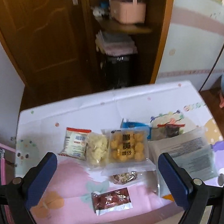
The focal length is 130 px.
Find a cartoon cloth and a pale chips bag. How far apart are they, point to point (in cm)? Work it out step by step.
Cartoon cloth: pixel (68, 188), depth ≈ 27.2 cm
Pale chips bag: pixel (97, 149), depth ≈ 27.6 cm
Gap across the image ≈ 12.4 cm
Depth gap = 27.6 - 27.2 = 0.4 cm
Distance = √(gap across the image² + depth gap²) = √(12.4² + 0.4²) = 12.4 cm
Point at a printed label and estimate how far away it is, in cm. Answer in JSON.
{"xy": [191, 154], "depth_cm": 22.9}
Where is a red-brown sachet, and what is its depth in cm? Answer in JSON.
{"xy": [112, 201], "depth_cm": 24.3}
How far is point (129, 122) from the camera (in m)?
0.34
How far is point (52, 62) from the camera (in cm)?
125.2
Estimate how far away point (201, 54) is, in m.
0.76
